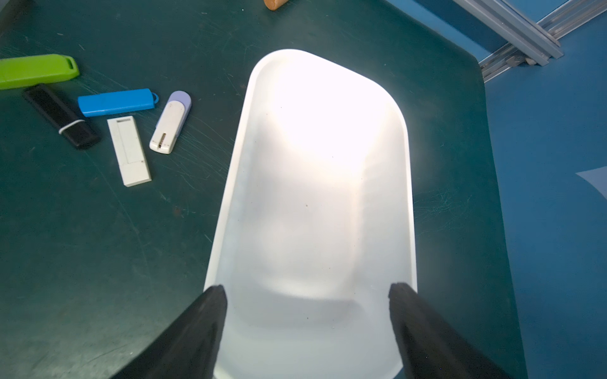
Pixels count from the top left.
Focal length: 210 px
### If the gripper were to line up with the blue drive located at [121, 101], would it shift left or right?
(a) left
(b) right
a

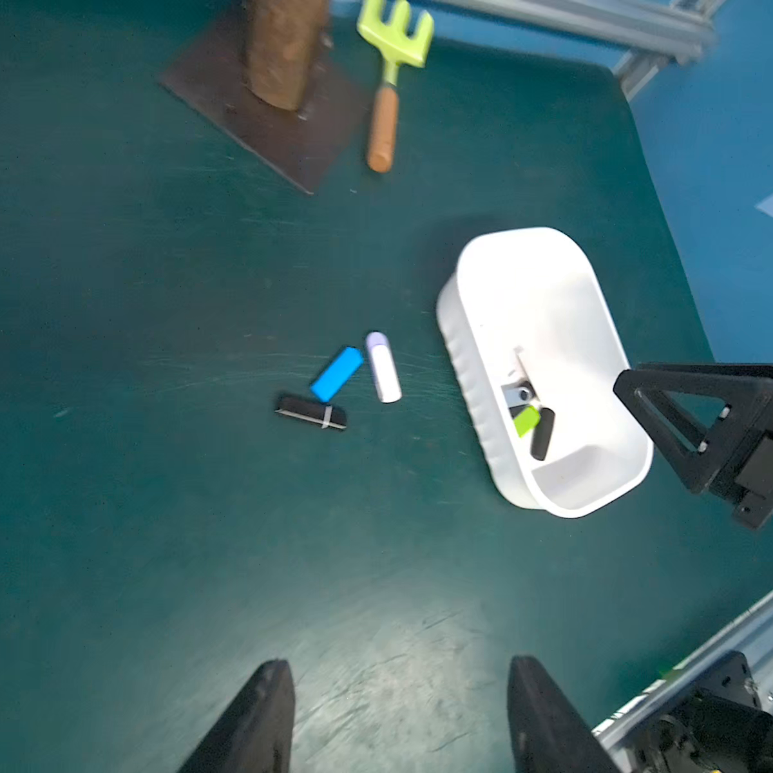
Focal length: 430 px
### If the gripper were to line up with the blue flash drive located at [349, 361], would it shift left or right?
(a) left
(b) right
a

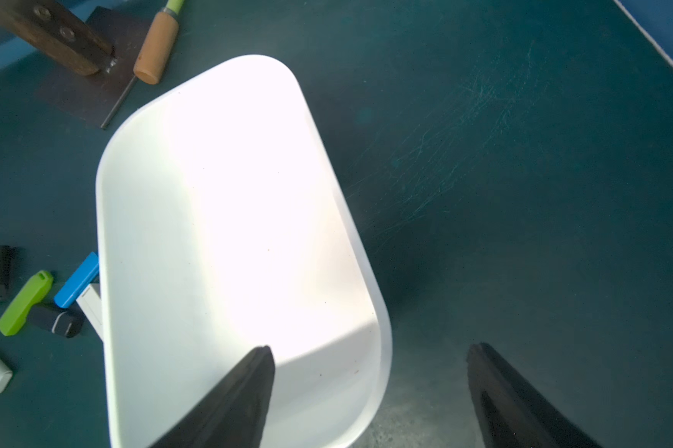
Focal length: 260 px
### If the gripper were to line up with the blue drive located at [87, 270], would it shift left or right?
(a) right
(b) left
b

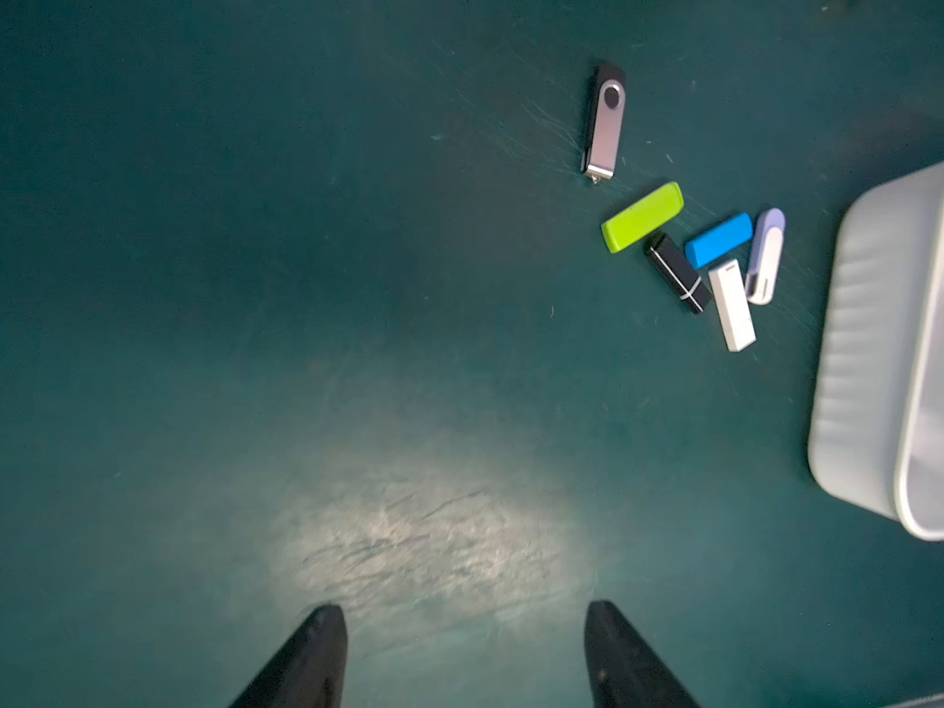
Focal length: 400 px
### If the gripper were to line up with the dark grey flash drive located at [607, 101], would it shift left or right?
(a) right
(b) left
a

